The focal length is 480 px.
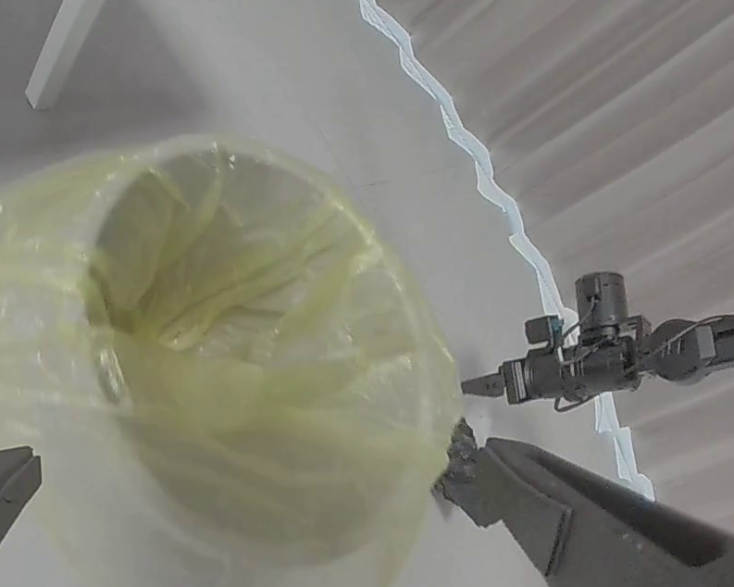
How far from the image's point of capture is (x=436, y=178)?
1.122 meters

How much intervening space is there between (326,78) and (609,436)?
49.41 inches

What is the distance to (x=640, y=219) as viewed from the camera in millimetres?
1258

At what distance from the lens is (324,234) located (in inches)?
13.00

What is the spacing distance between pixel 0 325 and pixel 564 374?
21.48 inches

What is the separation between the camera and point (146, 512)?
0.503 ft

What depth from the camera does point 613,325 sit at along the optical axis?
1.713 feet

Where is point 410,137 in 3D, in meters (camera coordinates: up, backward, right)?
(0.364, -1.121, 0.112)

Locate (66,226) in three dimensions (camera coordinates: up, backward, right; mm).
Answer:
(25, -169, -121)

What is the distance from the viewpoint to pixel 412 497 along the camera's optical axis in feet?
0.822

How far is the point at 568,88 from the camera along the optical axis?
4.147ft

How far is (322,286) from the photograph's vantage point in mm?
344

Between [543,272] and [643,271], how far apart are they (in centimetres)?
27.9

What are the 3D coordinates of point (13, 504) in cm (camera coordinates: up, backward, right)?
(-4.4, -7.5, -6.5)

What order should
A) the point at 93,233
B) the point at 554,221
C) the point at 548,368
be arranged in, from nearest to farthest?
the point at 93,233, the point at 548,368, the point at 554,221

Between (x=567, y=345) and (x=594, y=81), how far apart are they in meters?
0.974

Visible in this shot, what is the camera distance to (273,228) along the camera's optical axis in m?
0.322

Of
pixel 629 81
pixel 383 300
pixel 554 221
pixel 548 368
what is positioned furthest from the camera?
pixel 554 221

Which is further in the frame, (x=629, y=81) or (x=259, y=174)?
(x=629, y=81)

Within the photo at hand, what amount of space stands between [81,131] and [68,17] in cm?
14.7

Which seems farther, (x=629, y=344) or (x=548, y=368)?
(x=548, y=368)

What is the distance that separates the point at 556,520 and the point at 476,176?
1.358 meters

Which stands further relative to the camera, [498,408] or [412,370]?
[498,408]
